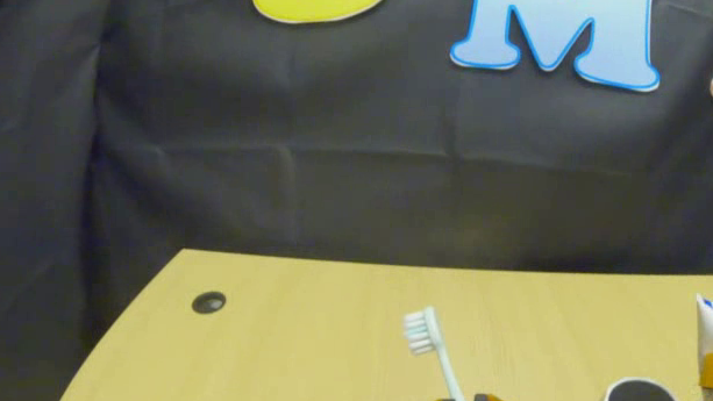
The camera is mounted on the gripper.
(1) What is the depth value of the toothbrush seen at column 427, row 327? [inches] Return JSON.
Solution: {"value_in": 6.8}
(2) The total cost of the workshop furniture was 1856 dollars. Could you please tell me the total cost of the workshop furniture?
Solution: The total cost of the workshop furniture was 1856 dollars.
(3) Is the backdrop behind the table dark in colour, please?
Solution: Yes, it is dark.
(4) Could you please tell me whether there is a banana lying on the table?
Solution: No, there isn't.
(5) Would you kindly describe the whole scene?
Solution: A light wooden table stands in front of a dark cloth backdrop, with a pale toothbrush held upright near the bottom of the view. A round object with a white rim and dark inside is partly visible at the lower right, along with part of a white and orange item at the edge. Above, a light blue letter M and part of a yellow shape hang on the backdrop.
